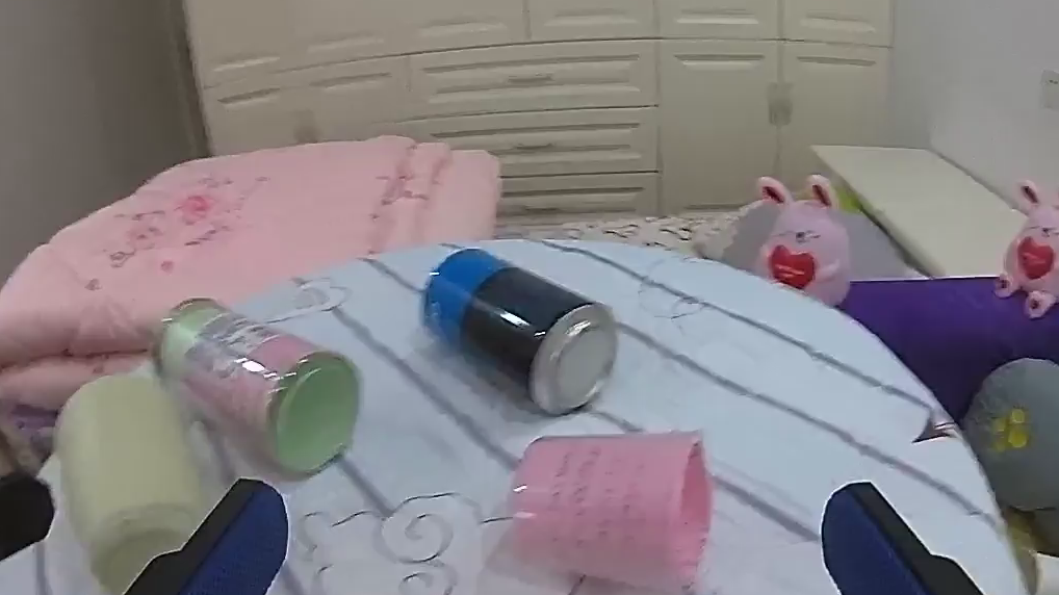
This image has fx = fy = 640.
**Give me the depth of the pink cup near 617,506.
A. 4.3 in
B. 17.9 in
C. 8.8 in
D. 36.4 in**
C.

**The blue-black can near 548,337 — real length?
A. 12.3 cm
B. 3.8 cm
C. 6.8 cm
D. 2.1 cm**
A.

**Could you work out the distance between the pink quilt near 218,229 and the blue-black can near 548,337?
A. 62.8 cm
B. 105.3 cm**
B.

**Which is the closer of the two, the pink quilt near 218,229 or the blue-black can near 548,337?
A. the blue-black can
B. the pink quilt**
A.

